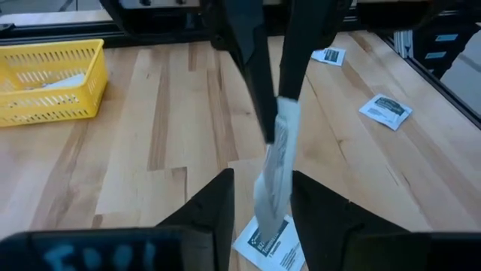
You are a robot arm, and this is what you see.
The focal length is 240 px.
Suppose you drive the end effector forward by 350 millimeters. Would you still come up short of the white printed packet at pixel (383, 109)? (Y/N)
N.
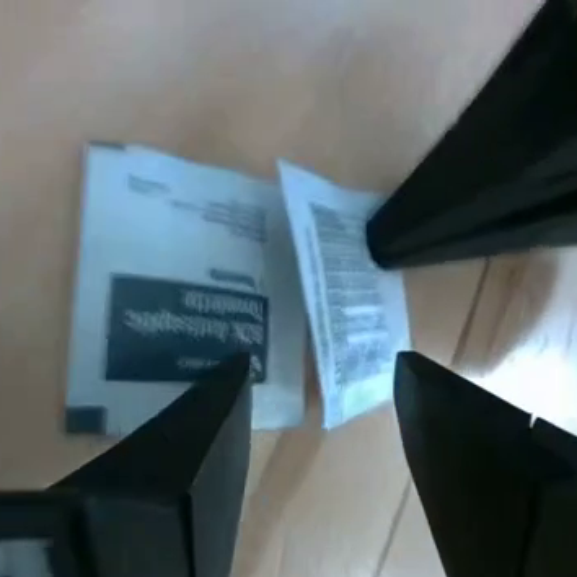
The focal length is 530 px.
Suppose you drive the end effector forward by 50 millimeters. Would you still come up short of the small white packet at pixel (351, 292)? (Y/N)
N.
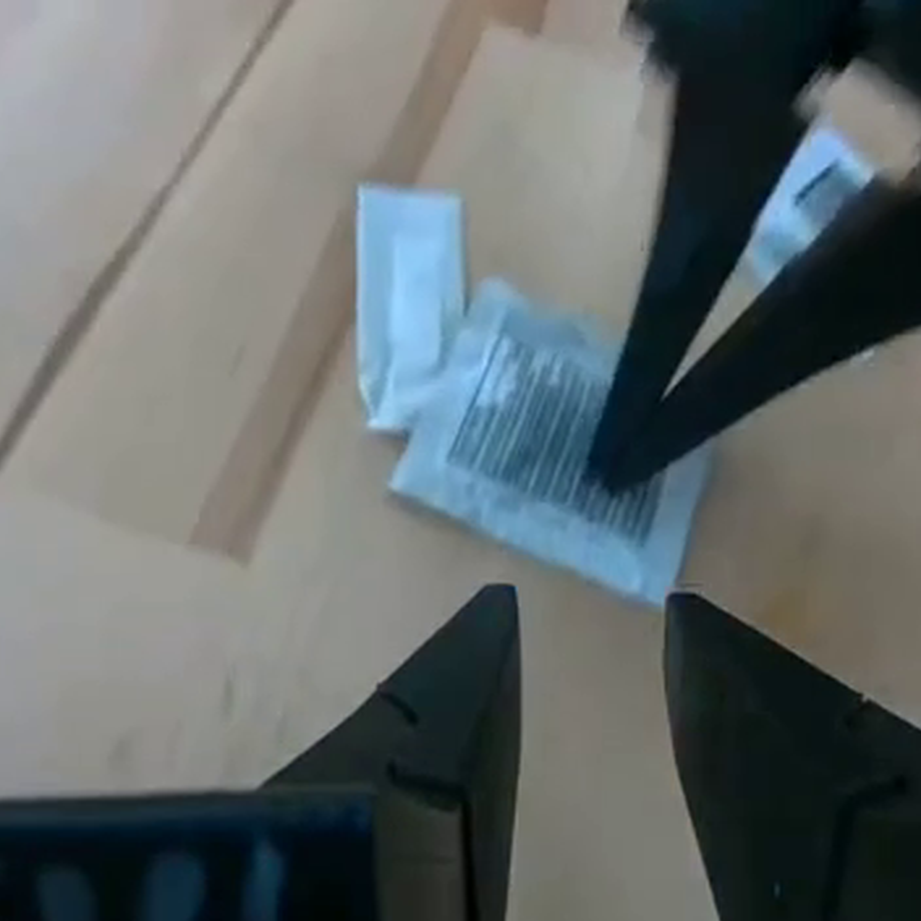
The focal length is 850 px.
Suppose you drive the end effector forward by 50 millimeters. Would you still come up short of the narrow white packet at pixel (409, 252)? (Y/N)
Y.
